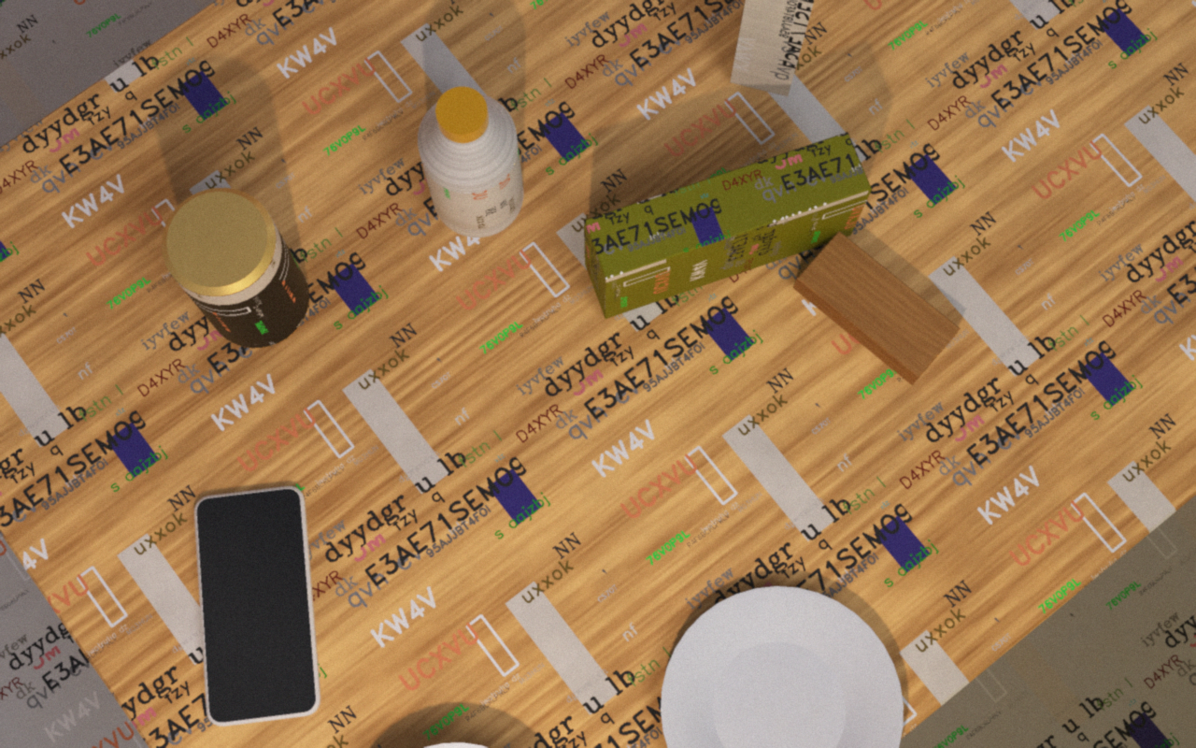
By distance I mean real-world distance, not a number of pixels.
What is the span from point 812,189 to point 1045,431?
0.220 metres

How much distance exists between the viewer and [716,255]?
1005mm

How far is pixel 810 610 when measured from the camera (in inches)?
39.09

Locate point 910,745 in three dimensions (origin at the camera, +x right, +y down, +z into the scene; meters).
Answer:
(0.347, 0.413, 1.816)

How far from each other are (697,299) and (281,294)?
26.5 cm

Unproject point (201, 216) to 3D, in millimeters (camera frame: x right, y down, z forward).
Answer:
(-229, -91, 943)

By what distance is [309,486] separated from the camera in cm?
102.8

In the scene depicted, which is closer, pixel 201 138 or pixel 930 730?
pixel 201 138

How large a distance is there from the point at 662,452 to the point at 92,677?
1047mm

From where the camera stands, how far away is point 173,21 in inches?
80.05

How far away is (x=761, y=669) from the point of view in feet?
3.266

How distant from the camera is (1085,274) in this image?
1.063 metres

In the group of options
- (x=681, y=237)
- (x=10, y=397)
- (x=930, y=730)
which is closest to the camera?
(x=681, y=237)

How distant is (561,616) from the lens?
1.008 meters

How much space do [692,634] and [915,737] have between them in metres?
0.918

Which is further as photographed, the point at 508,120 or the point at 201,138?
the point at 201,138

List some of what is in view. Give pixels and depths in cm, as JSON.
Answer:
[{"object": "bottle", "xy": [471, 163], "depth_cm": 96.6}, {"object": "box", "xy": [724, 224], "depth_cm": 98.0}]

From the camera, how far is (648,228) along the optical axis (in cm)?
97.9
